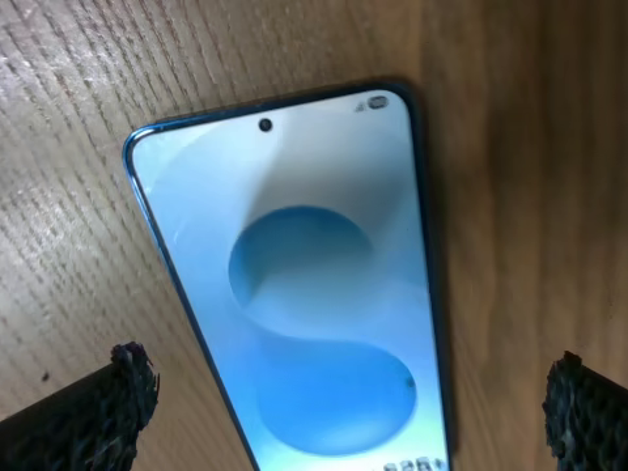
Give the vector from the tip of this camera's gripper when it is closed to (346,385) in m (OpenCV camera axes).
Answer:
(0.004, 0.018, 0.051)

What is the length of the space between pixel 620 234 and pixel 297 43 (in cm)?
11.9

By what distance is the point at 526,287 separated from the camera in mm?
140

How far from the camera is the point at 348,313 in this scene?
0.133 m

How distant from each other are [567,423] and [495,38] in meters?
0.094

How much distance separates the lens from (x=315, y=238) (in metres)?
0.122

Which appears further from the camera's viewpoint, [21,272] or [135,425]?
[21,272]

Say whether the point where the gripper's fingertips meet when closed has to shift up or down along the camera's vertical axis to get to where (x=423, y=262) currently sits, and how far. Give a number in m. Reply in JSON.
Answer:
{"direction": "up", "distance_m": 0.026}

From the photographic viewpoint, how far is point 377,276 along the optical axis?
0.420 feet

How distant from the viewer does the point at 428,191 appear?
12.4 centimetres

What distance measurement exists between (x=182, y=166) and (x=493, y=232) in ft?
0.310

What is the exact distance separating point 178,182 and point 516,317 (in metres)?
0.120

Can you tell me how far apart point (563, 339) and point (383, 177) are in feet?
0.323

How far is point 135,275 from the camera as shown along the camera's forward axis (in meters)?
0.134

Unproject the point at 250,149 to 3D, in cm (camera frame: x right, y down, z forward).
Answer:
(-1.6, -2.2, 11.2)

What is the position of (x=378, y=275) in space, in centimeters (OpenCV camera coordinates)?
(2.0, 1.2, 12.8)

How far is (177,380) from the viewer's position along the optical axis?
0.499ft

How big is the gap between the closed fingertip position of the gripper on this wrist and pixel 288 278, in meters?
0.041

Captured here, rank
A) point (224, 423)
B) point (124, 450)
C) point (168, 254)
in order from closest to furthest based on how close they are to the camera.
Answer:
point (124, 450) → point (168, 254) → point (224, 423)

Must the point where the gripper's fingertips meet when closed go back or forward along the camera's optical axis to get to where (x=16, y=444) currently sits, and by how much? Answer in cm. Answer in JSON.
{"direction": "back", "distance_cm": 2.9}

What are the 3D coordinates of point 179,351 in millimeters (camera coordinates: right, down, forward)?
(-45, 39, 147)

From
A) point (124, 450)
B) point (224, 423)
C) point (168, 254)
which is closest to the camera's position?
point (124, 450)

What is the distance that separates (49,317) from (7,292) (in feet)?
0.044

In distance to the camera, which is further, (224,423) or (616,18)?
(224,423)

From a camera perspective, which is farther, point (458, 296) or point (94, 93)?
point (458, 296)

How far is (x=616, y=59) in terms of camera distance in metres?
0.109

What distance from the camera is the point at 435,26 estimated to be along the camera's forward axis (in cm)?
10.5
